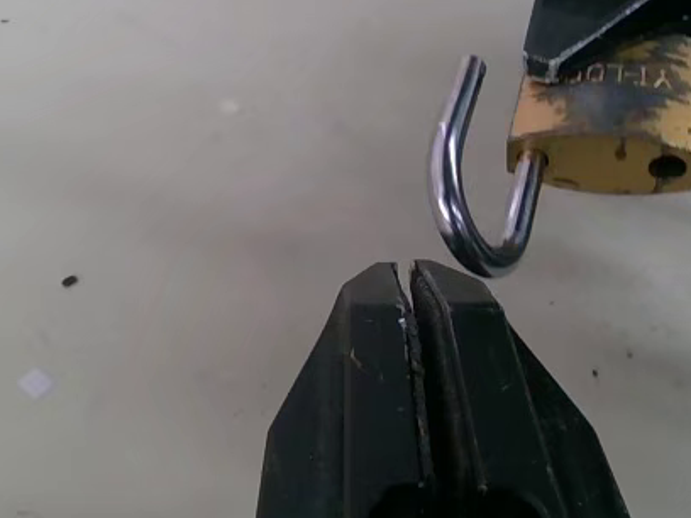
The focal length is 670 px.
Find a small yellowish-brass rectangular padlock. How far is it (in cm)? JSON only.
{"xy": [619, 127], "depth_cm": 8.7}
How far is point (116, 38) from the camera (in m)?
0.196
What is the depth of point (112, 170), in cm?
16.5
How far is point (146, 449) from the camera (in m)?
0.124
